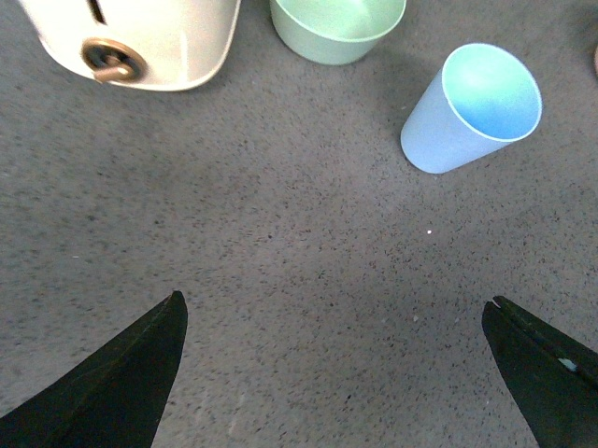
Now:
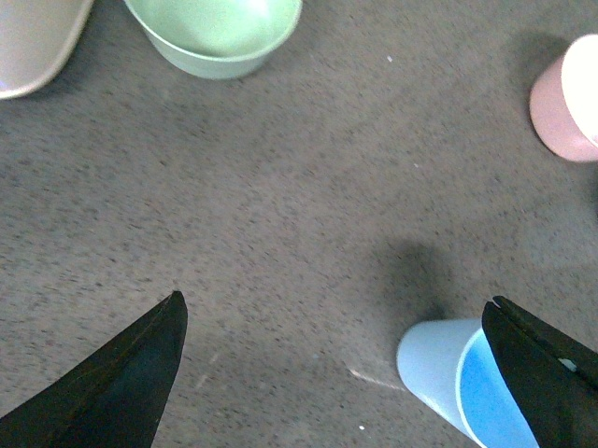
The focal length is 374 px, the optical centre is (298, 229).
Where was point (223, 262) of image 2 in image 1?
[366, 213]
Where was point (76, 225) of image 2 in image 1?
[245, 189]
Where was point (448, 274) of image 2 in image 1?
[554, 215]
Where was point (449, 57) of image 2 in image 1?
[517, 33]
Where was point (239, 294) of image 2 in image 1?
[383, 239]
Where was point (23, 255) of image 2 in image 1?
[209, 215]
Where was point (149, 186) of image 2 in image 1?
[296, 154]
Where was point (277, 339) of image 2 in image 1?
[420, 276]
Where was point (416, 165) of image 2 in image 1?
hidden
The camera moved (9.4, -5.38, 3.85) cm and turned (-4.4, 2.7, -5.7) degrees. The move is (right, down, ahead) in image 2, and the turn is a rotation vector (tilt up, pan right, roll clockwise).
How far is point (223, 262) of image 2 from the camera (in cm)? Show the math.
Same point in image 1: (366, 213)
Lens distortion: small
With the camera's turn undone = (366, 213) rotated by (4.4, -2.7, 5.7) degrees = (351, 190)
Parallax in x = 351 - 223 = 128 px
Pixels from centre = 351 - 298 = 53 px
Depth = (focal length × move right - pixels from centre × move ahead) / parallax = (374 × 9.4 - 53 × 3.85) / 128 = (3515.6 - 204.05) / 128 = 3311.55 / 128 = 25.9 cm
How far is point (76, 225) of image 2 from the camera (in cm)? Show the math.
Same point in image 1: (245, 189)
Lens distortion: small
With the camera's turn undone = (245, 189) rotated by (4.4, -2.7, 5.7) degrees = (232, 153)
Parallax in x = 232 - 76 = 156 px
Pixels from centre = 232 - 298 = -66 px
Depth = (focal length × move right - pixels from centre × move ahead) / parallax = (374 × 9.4 - (-66) × 3.85) / 156 = (3515.6 - (-254.1)) / 156 = 3769.7 / 156 = 24.2 cm
